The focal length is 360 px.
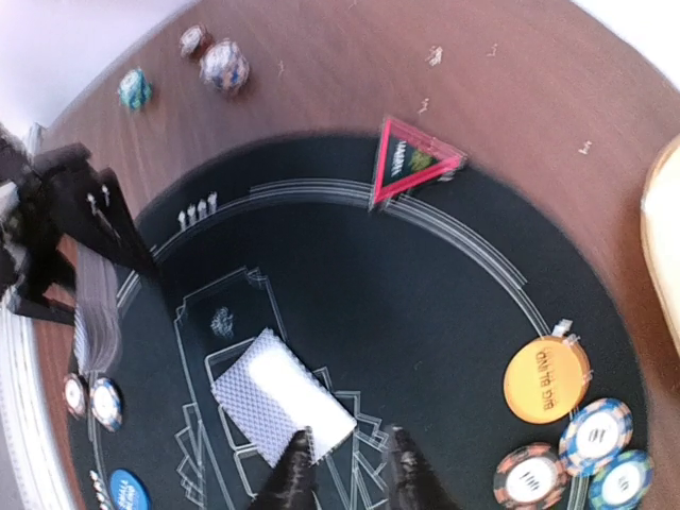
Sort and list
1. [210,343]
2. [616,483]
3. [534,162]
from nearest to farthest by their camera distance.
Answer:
1. [616,483]
2. [534,162]
3. [210,343]

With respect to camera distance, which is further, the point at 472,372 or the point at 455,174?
the point at 455,174

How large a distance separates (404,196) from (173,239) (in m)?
0.187

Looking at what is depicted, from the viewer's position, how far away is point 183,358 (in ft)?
0.798

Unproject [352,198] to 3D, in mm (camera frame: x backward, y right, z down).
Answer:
(-241, 5, -36)

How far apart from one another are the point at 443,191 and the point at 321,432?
0.170 m

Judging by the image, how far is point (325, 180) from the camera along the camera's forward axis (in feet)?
0.821

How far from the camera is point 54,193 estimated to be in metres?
0.144

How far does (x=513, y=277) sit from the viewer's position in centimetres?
19.8

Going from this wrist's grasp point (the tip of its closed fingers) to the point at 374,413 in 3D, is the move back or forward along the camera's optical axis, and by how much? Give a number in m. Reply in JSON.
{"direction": "forward", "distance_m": 0.106}

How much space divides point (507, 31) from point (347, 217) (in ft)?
0.711

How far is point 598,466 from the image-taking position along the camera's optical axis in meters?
0.146

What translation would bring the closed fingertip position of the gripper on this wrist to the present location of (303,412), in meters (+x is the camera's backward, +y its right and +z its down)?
(-0.117, -0.028, 0.046)

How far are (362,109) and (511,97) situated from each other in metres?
0.114

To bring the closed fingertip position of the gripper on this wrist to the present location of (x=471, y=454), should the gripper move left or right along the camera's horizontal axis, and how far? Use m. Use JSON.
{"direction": "right", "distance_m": 0.071}

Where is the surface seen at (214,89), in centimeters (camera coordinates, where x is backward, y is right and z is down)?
(-31.9, -13.1, -16.2)

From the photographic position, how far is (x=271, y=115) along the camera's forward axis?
285 mm

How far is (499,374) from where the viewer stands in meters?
0.185

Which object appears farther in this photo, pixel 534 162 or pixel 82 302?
pixel 534 162

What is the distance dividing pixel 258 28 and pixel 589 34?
0.330m

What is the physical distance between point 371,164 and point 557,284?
145 mm

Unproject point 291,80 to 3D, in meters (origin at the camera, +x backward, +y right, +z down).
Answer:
(-0.292, -0.047, -0.152)

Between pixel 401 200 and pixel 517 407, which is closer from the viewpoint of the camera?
pixel 517 407

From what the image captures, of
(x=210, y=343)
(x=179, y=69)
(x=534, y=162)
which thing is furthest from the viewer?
(x=179, y=69)

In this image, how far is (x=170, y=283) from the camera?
264 mm

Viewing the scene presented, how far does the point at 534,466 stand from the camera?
15.3cm

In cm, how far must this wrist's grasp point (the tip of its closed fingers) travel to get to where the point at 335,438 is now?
12.3
